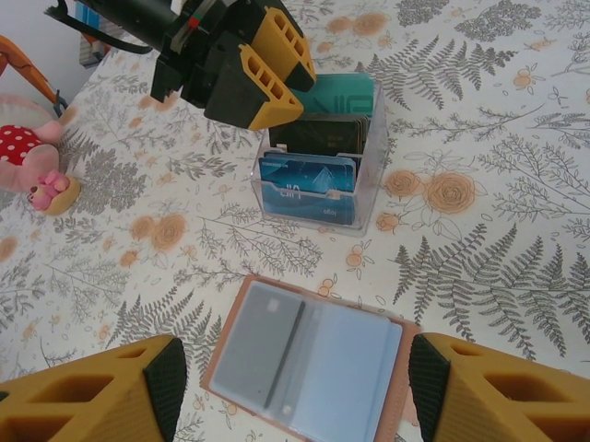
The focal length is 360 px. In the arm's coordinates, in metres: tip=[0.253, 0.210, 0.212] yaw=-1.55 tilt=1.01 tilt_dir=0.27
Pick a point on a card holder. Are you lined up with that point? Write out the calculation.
Card holder: pixel (309, 359)
Going straight down, the gripper lands at: (401, 394)
Error right in the image ~ -0.064 m
Error up in the image ~ 0.025 m
Image right, in the arm's axes = (cos(yaw), sin(yaw)) = (cos(-1.55), sin(-1.55)) = (0.021, -1.000)
Image up, in the arm's axes = (-sin(yaw), cos(yaw)) = (1.000, 0.021)
Move = error right * image right + error up * image up = -0.064 * (0.021, -1.000) + 0.025 * (1.000, 0.021) = (0.024, 0.065) m
Goal = tip + move = (0.253, 0.210) + (0.024, 0.065) = (0.277, 0.275) m
Length of the move = sqrt(0.024**2 + 0.065**2) = 0.069 m
Lined up (within 0.02 m)? 0.069 >= 0.02, so no
